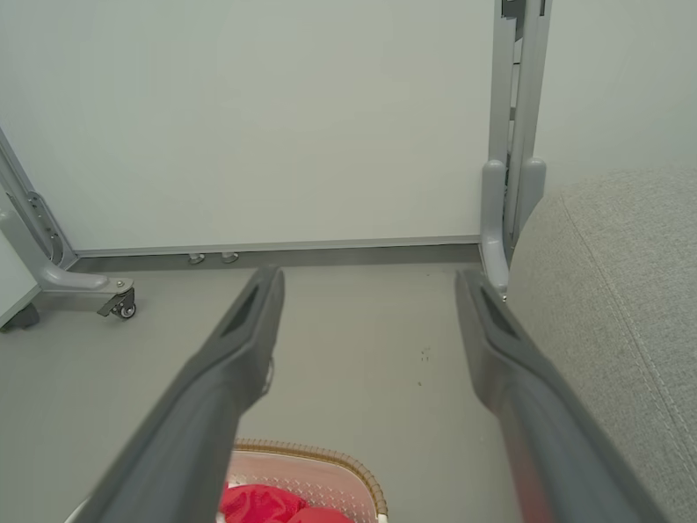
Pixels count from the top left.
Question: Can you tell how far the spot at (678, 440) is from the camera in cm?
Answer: About 24.0 cm.

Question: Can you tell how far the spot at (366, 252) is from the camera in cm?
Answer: About 99.3 cm.

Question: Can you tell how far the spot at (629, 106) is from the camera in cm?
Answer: About 67.5 cm.

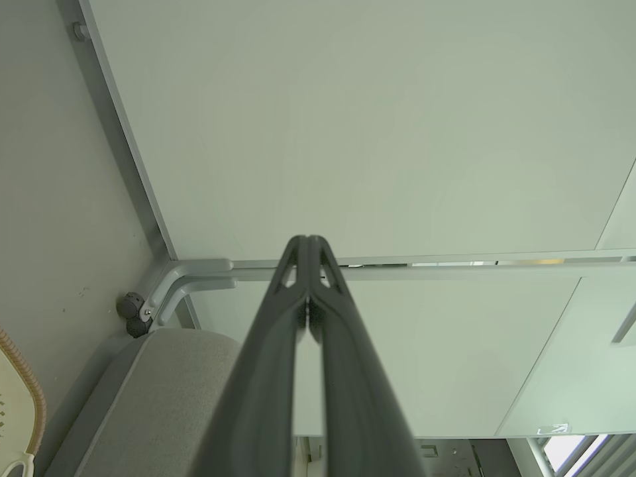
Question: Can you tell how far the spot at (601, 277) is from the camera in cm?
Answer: About 93.5 cm.

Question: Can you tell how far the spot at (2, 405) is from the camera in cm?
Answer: About 36.9 cm.

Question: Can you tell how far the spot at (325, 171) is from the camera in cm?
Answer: About 75.4 cm.

